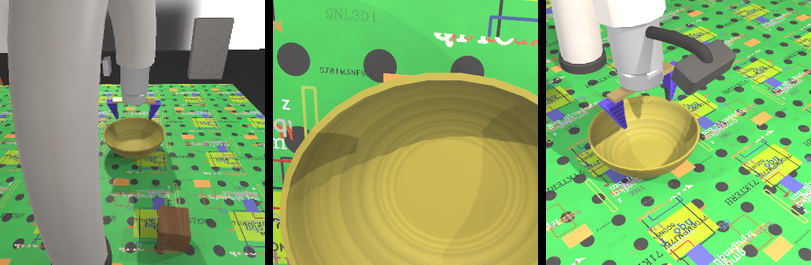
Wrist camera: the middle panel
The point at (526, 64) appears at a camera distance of 7.5 in.
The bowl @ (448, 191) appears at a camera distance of 8.6 in.
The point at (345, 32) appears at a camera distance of 7.9 in.
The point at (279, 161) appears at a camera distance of 9.2 in.
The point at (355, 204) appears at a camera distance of 8.6 in.
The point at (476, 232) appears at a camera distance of 8.9 in.
